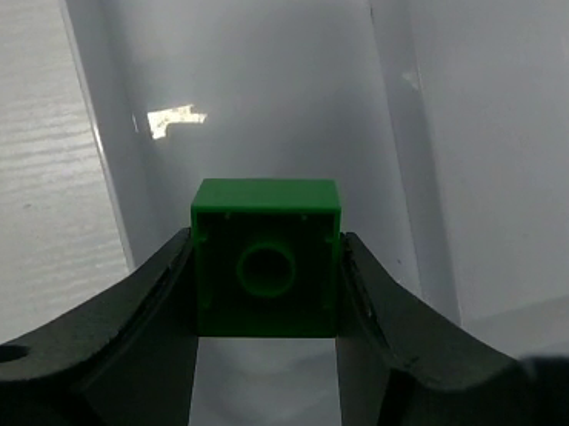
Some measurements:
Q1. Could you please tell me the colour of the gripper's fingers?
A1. The gripper's fingers are black.

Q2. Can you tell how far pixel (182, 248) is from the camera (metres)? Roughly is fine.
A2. 0.13 metres

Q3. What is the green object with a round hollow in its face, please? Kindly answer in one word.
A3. Block

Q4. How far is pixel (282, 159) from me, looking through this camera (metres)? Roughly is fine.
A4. 0.20 metres

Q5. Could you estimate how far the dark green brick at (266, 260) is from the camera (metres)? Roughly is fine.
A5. 0.13 metres

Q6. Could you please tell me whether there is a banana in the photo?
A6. No, there is no banana in the photo.

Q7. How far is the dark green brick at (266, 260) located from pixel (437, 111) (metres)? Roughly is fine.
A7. 0.10 metres

